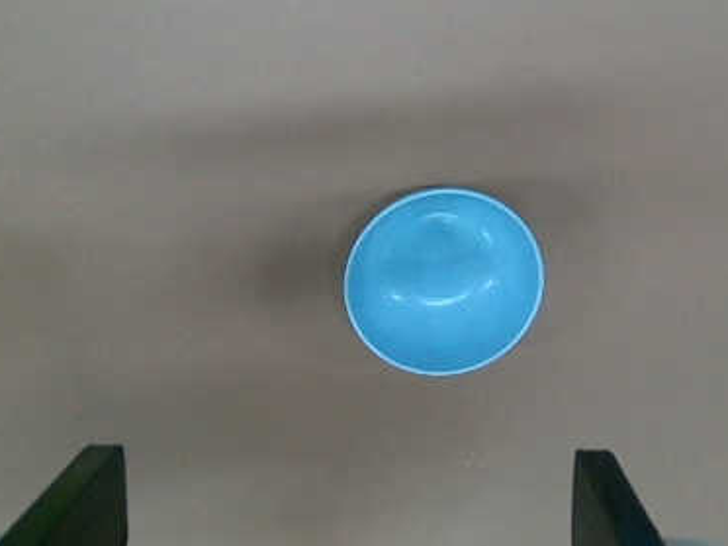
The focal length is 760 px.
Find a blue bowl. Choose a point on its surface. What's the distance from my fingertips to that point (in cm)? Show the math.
Where the fingertips would meet: at (353, 465), depth: about 16.4 cm
Blue bowl: at (445, 269), depth: about 55.5 cm
Forward = object depth - fingertip depth = 55.5 - 16.4 = 39.1 cm
Right of the fingertips: about 4.2 cm
Down from the fingertips: about 0.4 cm
Total distance = sqrt(forward^2 + right^2 + down^2) = sqrt(39.1^2 + 4.2^2 + 0.4^2) = 39.3 cm
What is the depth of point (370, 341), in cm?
52.3
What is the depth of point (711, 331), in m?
0.591
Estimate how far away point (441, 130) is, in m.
0.535
